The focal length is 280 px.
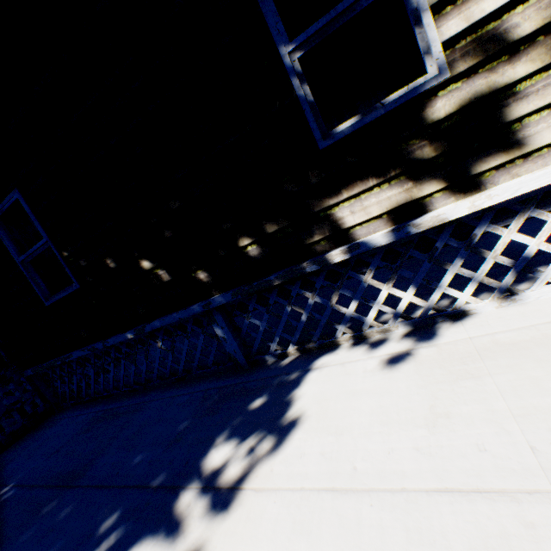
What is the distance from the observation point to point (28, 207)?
3.92 metres

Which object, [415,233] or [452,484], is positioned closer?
[452,484]

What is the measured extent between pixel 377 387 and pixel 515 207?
6.03 feet

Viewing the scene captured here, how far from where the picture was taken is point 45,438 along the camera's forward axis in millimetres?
4645

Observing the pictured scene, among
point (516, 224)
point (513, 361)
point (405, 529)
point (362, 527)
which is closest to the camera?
point (405, 529)

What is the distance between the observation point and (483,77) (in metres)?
1.96

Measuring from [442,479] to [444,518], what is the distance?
0.62 ft

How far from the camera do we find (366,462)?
172 cm

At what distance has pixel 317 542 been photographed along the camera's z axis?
144cm

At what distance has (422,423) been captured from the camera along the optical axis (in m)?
1.80

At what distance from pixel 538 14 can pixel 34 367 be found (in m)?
8.08

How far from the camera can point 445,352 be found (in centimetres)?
229

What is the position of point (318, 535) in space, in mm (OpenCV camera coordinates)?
(232, 1390, 1471)

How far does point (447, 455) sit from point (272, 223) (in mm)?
2248

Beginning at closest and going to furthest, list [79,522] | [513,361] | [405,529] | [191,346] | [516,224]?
[405,529], [513,361], [516,224], [79,522], [191,346]

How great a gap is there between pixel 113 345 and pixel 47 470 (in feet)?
5.55

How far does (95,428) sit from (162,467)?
2.25 metres

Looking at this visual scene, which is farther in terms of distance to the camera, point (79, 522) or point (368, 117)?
point (79, 522)

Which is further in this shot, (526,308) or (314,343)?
(314,343)

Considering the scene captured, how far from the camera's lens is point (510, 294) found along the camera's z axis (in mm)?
2477

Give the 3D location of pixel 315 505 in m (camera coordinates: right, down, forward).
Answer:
(0.24, 1.36, 1.62)

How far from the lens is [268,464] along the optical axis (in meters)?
2.05

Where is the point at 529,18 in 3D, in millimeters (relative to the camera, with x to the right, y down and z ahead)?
(1651, -1673, 1794)
